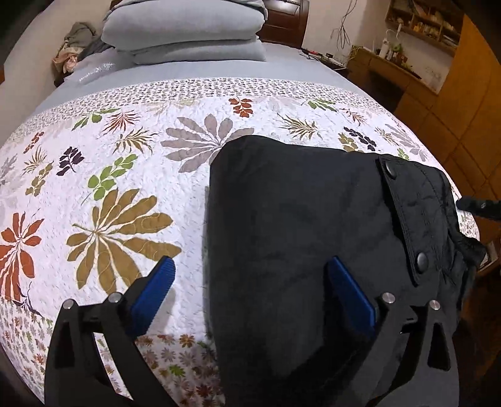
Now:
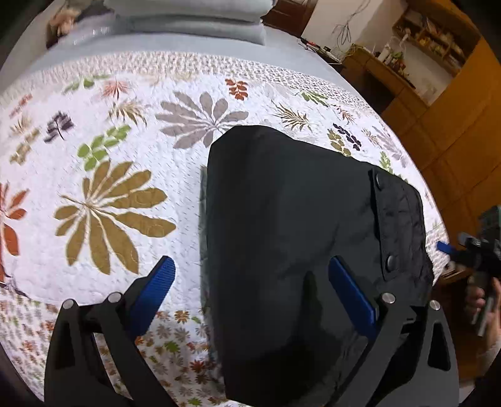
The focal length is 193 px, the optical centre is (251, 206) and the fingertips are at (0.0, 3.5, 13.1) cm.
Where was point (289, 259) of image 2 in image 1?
[292, 266]
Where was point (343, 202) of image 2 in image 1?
[351, 202]
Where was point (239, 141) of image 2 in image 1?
[232, 153]
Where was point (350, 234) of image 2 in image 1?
[363, 239]
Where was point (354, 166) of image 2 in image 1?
[359, 159]
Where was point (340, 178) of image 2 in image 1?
[346, 177]
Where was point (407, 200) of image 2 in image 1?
[430, 184]
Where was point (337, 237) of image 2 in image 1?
[347, 242]
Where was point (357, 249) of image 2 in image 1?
[374, 253]
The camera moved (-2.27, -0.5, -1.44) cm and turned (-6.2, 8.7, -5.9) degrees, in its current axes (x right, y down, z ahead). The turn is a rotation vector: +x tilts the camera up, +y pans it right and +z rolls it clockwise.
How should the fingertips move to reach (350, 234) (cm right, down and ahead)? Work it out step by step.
Same point in image 1: (363, 239)
Lens distortion: too large to triangulate
Depth ≈ 14.7 cm
Right of the camera ≈ 8.4 cm
Down from the camera ≈ 2.4 cm
Offset = (right, down, depth) - fingertips = (8.4, 2.4, 14.7) - (0.0, 3.5, 13.1) = (8.4, -1.1, 1.6) cm
Between the fingers? no
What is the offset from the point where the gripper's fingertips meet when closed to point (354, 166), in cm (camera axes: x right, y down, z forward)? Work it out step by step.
Same point in image 1: (359, 159)
Lens distortion: too large to triangulate
Depth ≈ 17.4 cm
Right of the camera ≈ 10.6 cm
Down from the camera ≈ -4.1 cm
Offset = (right, down, depth) - fingertips = (10.6, -4.1, 17.4) - (0.0, 3.5, 13.1) = (10.6, -7.6, 4.3) cm
Between the fingers? no
